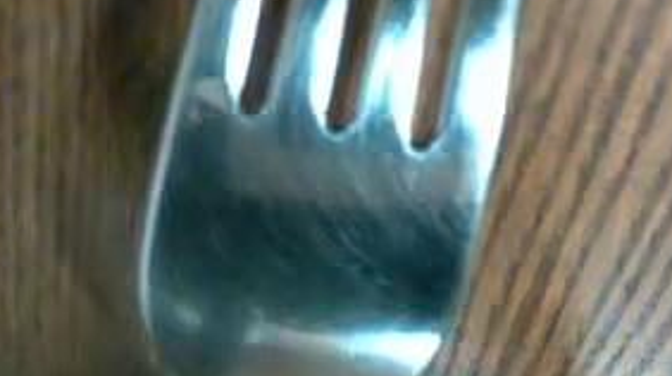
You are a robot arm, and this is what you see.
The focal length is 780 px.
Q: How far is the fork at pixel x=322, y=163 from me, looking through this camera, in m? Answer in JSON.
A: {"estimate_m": 0.074}
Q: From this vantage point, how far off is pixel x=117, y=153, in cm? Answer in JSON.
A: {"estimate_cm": 7.8}
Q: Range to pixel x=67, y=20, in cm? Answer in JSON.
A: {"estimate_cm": 7.1}
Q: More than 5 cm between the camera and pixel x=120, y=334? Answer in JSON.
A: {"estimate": true}
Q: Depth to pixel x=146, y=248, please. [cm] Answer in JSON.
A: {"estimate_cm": 8.0}
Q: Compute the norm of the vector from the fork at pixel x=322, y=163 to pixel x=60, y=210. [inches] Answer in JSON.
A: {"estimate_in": 1.2}
